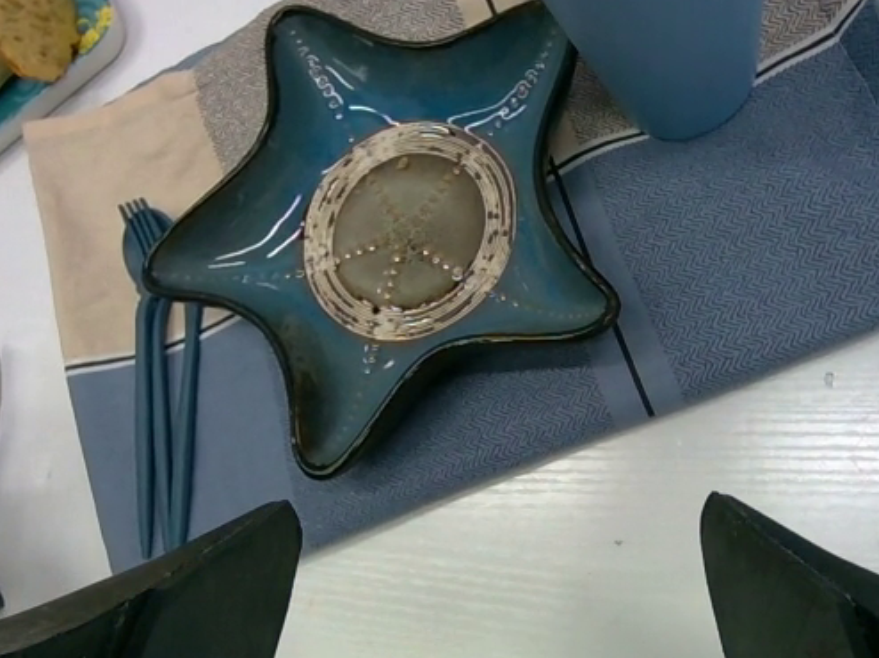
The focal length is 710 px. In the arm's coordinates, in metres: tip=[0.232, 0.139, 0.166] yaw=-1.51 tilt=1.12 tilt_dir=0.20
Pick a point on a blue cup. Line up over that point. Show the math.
Blue cup: pixel (671, 54)
Going straight down, the gripper lands at: (610, 547)
Error right in the image ~ 0.041 m
Error up in the image ~ 0.157 m
Image right, in the arm's axes = (cos(yaw), sin(yaw)) = (cos(-1.51), sin(-1.51)) = (0.061, -0.998)
Image up, in the arm's axes = (-sin(yaw), cos(yaw)) = (0.998, 0.061)
Move = error right * image right + error up * image up = 0.041 * (0.061, -0.998) + 0.157 * (0.998, 0.061) = (0.159, -0.031) m
New position = tip + move = (0.232, 0.139) + (0.159, -0.031) = (0.391, 0.108) m
Length of the move = sqrt(0.159**2 + (-0.031)**2) = 0.162 m
Already lined up (within 0.02 m)? 0.162 >= 0.02, so no
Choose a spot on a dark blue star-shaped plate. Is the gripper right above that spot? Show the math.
Dark blue star-shaped plate: pixel (383, 235)
Going straight down, the gripper lands at: (610, 547)
Error right in the image ~ -0.094 m
Error up in the image ~ 0.143 m
Image right, in the arm's axes = (cos(yaw), sin(yaw)) = (cos(-1.51), sin(-1.51)) = (0.061, -0.998)
Image up, in the arm's axes = (-sin(yaw), cos(yaw)) = (0.998, 0.061)
Move = error right * image right + error up * image up = -0.094 * (0.061, -0.998) + 0.143 * (0.998, 0.061) = (0.137, 0.103) m
New position = tip + move = (0.232, 0.139) + (0.137, 0.103) = (0.369, 0.242) m
Length of the move = sqrt(0.137**2 + 0.103**2) = 0.171 m
Lined up (within 0.02 m)? 0.171 >= 0.02, so no
